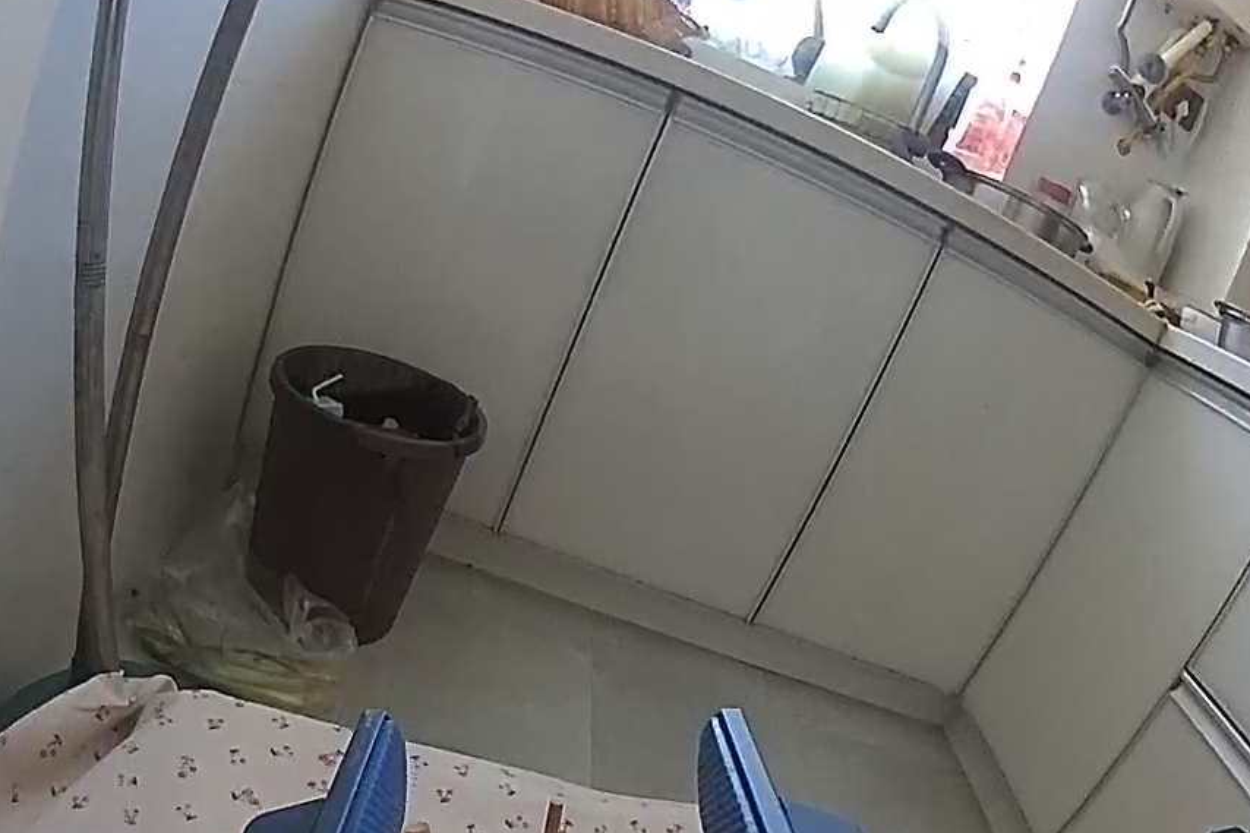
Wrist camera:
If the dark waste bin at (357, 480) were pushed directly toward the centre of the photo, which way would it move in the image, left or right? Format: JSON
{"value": "right"}
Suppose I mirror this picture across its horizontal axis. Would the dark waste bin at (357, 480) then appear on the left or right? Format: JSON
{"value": "left"}
